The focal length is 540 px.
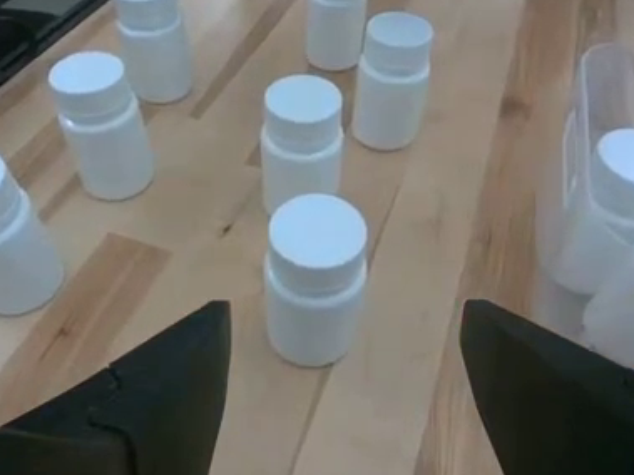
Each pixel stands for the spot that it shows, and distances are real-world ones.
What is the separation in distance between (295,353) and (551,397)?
0.162 metres

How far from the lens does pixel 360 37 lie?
1.216ft

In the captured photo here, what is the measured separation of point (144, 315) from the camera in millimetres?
250

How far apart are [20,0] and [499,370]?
8.161ft

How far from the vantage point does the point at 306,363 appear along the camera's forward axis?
236 millimetres

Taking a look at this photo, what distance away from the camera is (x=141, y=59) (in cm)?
32.4

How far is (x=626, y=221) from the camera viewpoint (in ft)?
0.723

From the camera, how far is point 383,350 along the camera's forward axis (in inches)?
9.66

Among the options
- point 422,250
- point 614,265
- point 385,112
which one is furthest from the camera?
point 385,112

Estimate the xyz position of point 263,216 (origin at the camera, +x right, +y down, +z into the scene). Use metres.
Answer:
(-0.029, -0.011, 0.292)

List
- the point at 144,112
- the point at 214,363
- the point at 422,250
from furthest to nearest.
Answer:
the point at 144,112 > the point at 422,250 > the point at 214,363

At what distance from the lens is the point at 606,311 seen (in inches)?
9.15

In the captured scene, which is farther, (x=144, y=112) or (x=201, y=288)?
(x=144, y=112)

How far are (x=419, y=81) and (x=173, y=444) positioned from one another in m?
0.262

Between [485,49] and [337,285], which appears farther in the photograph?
[485,49]

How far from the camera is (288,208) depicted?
202 millimetres

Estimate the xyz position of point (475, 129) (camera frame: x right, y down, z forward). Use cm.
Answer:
(10.0, -6.8, 34.7)

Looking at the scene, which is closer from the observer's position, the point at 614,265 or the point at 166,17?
the point at 614,265

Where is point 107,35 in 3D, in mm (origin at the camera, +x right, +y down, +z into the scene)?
(-158, -152, 400)

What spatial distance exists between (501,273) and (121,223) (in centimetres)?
19.8

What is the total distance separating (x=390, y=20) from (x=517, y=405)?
0.251 m

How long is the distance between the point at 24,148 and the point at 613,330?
0.325 metres

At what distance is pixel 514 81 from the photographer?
0.384m
